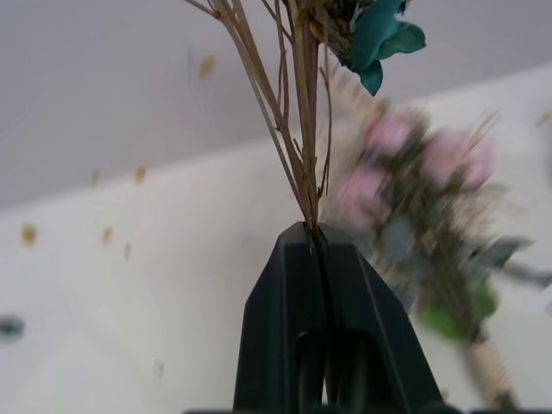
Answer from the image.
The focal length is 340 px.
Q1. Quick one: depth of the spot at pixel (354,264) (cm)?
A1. Depth: 7.3 cm.

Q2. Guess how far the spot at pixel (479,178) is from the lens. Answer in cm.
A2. I'd estimate 21.3 cm.

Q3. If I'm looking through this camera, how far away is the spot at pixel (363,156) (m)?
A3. I'd estimate 0.215 m.

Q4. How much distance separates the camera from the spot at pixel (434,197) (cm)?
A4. That's 21.9 cm.

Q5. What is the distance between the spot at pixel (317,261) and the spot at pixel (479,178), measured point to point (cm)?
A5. About 18.5 cm.

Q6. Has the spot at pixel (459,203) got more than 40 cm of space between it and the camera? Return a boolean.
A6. false

